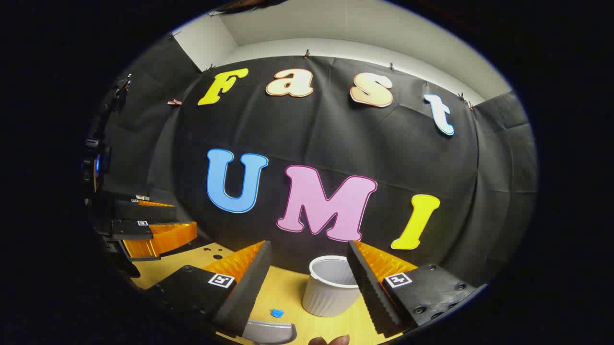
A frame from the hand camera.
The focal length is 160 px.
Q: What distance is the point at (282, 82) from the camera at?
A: 654 mm
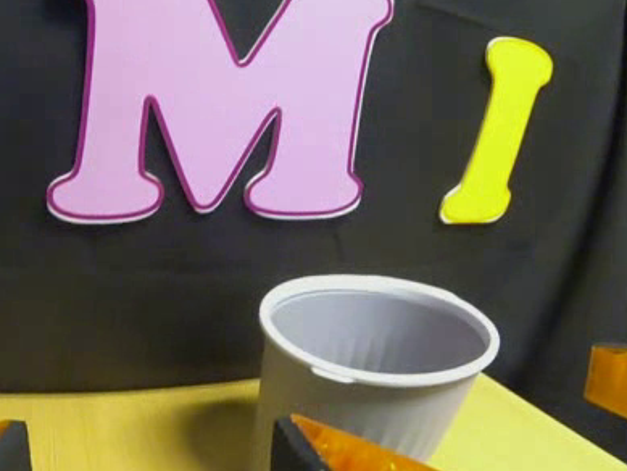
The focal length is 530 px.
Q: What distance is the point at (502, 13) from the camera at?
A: 562 mm
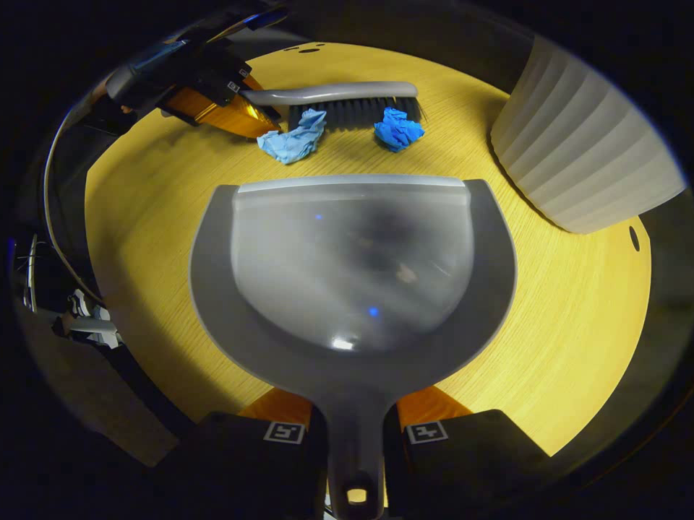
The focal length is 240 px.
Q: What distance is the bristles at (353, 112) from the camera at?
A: 187 mm
